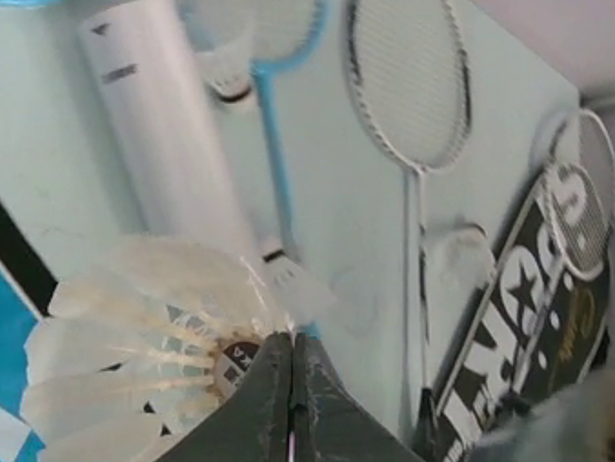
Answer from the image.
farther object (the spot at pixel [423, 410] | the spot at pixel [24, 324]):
spot at pixel [423, 410]
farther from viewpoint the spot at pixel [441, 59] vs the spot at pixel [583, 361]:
spot at pixel [583, 361]
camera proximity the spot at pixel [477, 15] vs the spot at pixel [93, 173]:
spot at pixel [93, 173]
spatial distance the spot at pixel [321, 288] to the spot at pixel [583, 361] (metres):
0.500
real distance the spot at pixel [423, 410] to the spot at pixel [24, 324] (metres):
0.385
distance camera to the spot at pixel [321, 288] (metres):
0.558
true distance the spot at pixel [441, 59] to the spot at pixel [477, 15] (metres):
0.113
